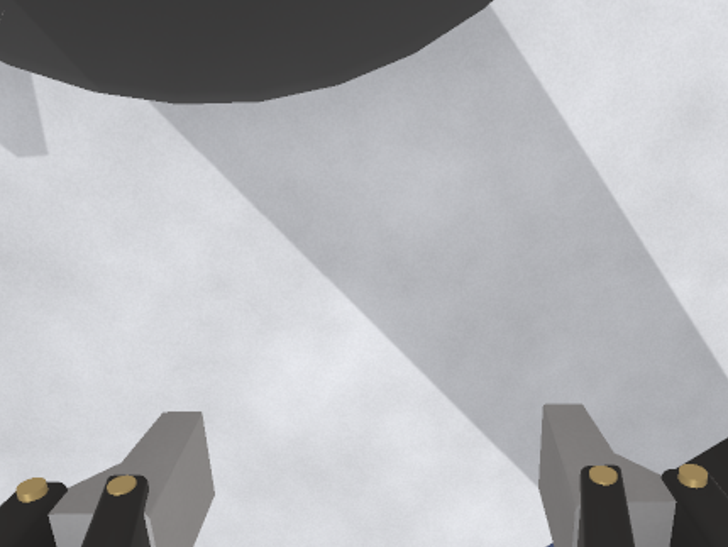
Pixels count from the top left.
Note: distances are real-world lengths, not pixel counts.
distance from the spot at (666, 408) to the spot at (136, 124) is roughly 18.6 centimeters
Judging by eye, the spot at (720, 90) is 18.5 centimeters from the camera.
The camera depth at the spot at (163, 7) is 17.0 centimeters.
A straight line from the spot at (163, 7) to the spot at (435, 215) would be 8.8 centimeters long.
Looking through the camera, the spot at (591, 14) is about 17.9 centimeters away.
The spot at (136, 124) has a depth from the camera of 19.3 centimeters.
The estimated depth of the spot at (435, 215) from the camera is 20.0 centimeters.
